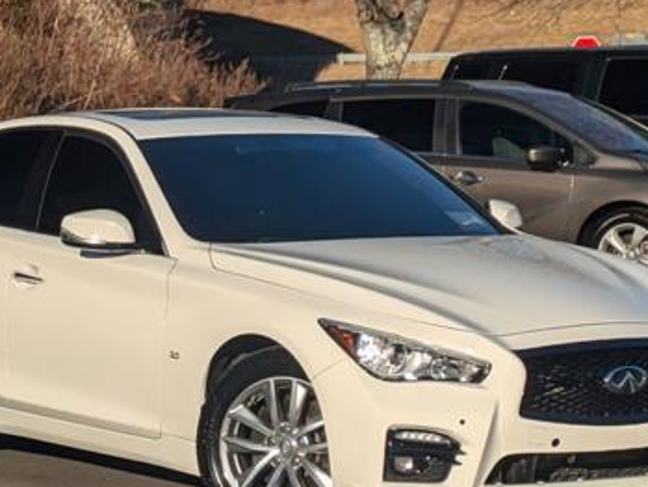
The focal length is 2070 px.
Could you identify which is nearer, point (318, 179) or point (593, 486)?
point (593, 486)

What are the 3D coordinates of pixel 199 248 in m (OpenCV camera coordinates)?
(-0.47, 0.02, 7.88)

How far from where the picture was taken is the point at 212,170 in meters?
8.45

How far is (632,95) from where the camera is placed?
19053mm

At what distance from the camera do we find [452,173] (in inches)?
646

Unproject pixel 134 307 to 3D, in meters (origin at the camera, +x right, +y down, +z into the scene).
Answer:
(-0.73, 0.25, 7.92)

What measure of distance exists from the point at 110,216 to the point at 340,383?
1.42 meters

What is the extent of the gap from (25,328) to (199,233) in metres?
0.94

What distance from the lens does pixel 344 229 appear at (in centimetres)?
821

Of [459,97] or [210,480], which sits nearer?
[210,480]

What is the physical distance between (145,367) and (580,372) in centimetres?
173

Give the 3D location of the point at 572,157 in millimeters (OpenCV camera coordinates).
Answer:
(1986, -689, 16547)

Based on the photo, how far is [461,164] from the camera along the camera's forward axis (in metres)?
16.5

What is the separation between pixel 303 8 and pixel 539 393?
70.6 metres

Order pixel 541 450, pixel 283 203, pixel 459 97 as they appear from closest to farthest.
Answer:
pixel 541 450
pixel 283 203
pixel 459 97

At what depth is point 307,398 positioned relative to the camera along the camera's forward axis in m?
7.23

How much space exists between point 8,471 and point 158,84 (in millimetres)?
17777

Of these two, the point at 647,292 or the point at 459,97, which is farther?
the point at 459,97

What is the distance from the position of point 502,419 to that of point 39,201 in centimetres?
270

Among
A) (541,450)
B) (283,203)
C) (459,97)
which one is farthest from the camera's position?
(459,97)

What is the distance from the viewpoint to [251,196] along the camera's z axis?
27.3 feet

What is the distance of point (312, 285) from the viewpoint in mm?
7340

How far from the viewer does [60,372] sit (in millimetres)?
8243
